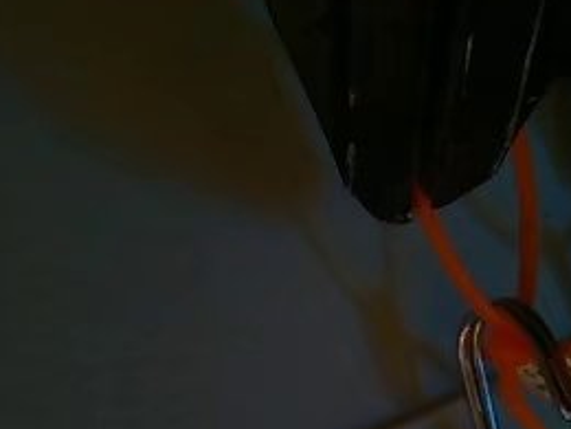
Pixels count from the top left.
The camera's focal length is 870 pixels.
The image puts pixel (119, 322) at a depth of 0.104 m.
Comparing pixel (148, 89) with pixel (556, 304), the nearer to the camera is pixel (148, 89).
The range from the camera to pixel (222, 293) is 0.111 m.
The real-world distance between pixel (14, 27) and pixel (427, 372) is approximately 0.072 m.
